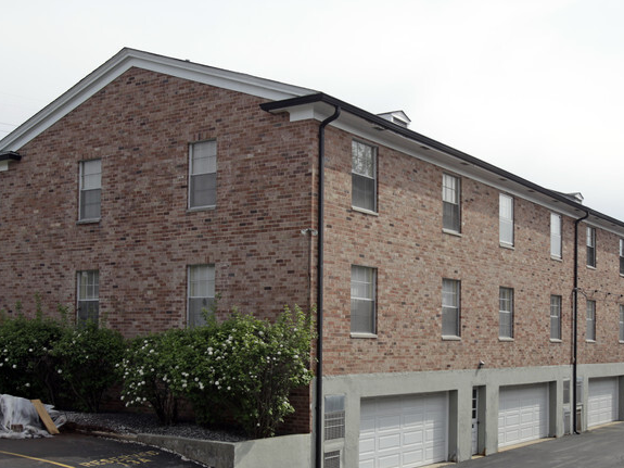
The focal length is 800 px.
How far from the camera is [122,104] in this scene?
1990 centimetres

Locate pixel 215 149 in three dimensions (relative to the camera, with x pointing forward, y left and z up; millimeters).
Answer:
(18122, 2159, 1904)

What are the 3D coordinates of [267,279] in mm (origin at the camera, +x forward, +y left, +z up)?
(16831, 926, -958)

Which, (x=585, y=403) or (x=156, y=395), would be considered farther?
(x=585, y=403)

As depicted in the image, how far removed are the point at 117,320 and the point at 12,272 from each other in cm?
424

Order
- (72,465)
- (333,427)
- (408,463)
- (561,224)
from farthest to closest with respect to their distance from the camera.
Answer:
(561,224)
(408,463)
(333,427)
(72,465)

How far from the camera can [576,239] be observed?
28.5 metres

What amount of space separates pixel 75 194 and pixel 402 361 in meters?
9.27

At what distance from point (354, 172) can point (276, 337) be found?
4497 mm

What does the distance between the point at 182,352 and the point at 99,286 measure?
5398mm

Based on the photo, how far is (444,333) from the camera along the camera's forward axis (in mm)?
20606

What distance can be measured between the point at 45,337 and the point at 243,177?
6221 mm

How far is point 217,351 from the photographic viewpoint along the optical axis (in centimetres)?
1508

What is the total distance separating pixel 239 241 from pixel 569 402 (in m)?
15.6

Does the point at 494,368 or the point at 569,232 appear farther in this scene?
the point at 569,232

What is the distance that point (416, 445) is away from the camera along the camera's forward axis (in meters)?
19.8

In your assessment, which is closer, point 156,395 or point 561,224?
point 156,395

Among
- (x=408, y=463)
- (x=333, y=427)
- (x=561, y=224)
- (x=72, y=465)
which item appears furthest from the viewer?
(x=561, y=224)

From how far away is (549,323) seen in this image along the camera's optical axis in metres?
26.1

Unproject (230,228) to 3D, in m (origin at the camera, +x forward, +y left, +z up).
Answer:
(17.59, 1.77, 0.12)

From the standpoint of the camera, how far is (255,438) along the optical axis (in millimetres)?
15740

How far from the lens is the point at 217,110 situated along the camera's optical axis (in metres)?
18.0

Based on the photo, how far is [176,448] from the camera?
15.2m
